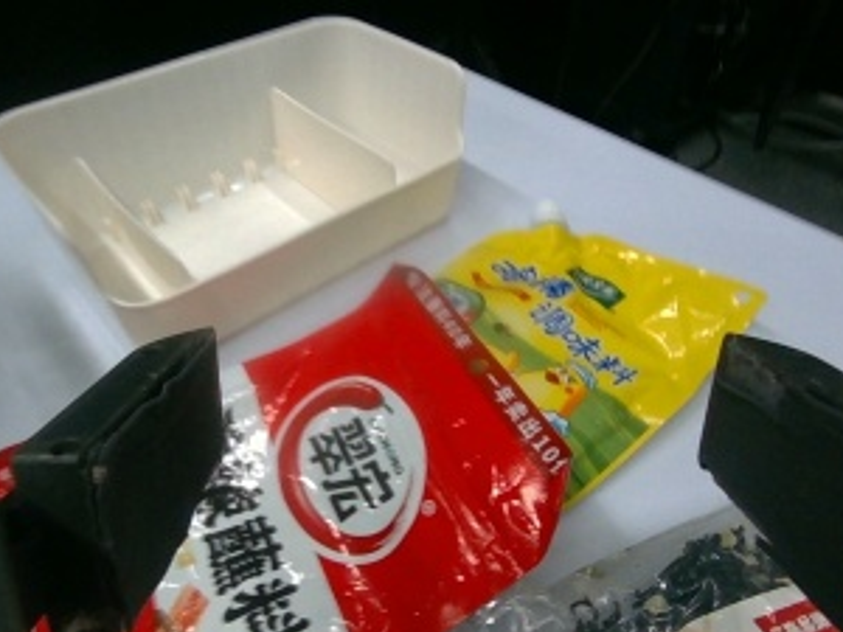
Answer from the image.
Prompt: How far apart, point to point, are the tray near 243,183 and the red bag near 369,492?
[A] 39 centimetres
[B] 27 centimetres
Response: [B] 27 centimetres

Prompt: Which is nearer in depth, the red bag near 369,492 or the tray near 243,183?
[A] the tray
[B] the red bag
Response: [B] the red bag

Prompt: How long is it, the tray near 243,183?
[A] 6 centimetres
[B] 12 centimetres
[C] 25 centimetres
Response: [C] 25 centimetres

